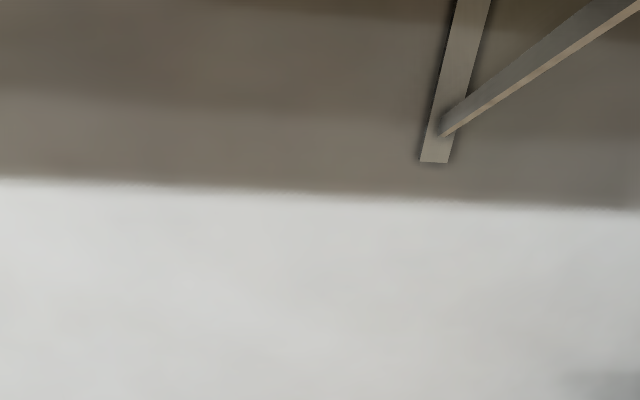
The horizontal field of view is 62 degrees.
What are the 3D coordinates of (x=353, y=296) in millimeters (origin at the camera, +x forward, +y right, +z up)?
(527, 33, -96)

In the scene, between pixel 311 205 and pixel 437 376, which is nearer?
pixel 311 205

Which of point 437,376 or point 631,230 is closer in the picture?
point 631,230

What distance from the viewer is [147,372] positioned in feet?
1.854

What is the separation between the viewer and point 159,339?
1.771 feet

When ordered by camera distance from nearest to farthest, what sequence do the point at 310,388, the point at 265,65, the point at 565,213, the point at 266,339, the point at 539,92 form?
the point at 265,65
the point at 539,92
the point at 565,213
the point at 266,339
the point at 310,388

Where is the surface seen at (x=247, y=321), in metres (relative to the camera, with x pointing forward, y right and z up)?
(0.535, -0.073, -0.123)

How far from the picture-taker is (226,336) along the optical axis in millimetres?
545

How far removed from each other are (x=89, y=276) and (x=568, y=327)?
0.495 meters

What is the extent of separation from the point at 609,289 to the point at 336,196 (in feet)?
1.028

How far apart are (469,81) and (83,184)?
322mm

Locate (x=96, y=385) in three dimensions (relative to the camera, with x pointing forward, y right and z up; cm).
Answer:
(57.0, -24.0, -20.0)

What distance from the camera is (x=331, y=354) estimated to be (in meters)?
0.571

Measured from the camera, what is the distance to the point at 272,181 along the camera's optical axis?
44.8cm

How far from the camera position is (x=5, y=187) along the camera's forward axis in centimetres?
43.3

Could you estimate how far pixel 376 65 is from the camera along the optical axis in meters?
0.400

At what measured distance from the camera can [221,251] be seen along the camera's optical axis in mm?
485

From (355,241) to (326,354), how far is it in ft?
0.504

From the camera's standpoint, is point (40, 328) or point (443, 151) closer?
point (443, 151)

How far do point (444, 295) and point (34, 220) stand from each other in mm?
387

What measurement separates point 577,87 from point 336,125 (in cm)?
19.4

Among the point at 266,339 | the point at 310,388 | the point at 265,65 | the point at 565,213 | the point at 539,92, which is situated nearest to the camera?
the point at 265,65

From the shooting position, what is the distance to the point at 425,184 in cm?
46.1
